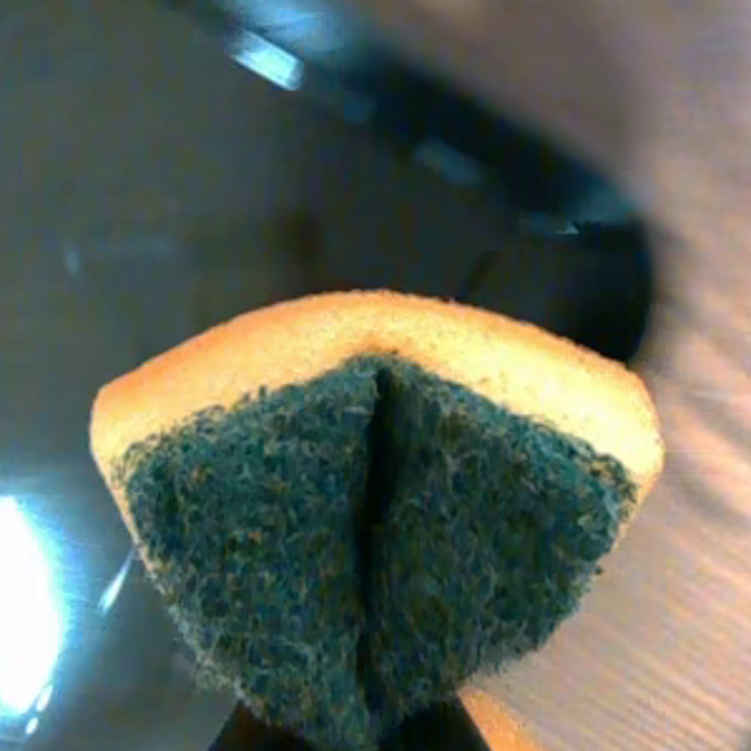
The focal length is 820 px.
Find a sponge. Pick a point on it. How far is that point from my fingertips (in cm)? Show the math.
Where the fingertips would meet: at (343, 671), depth ≈ 9.5 cm
Sponge: at (380, 458), depth ≈ 7.0 cm
Ahead = object depth - fingertip depth = 7.0 - 9.5 = -2.5 cm
Right of the fingertips ≈ 0.3 cm
Down from the fingertips ≈ -2.7 cm
Total distance = sqrt(ahead^2 + right^2 + down^2) = sqrt((-2.5)^2 + 0.3^2 + (-2.7)^2) = 3.7 cm
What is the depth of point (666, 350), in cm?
20.6
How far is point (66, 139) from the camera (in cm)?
17.7
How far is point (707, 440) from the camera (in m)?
0.21
